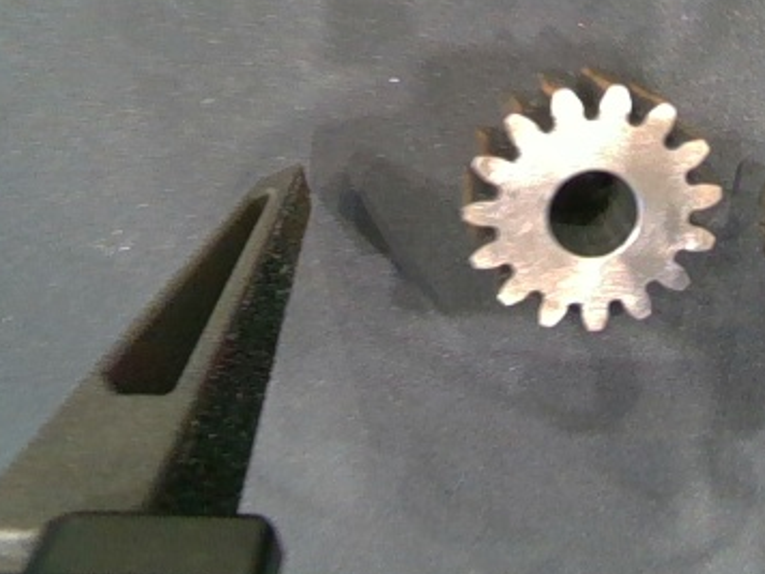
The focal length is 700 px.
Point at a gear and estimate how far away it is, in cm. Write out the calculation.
Pixel: (587, 213)
Edges: (572, 304), (614, 85)
Span in pixels = sqrt((614 - 572)^2 + (304 - 85)^2) = 223 px
Real span ≈ 3.9 cm
Distance = focal length * real span / span in pixels = 700 * 3.9 / 223 = 12.2 cm
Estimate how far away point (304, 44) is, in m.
0.129
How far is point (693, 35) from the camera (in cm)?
13.0
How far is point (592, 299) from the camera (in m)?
0.123
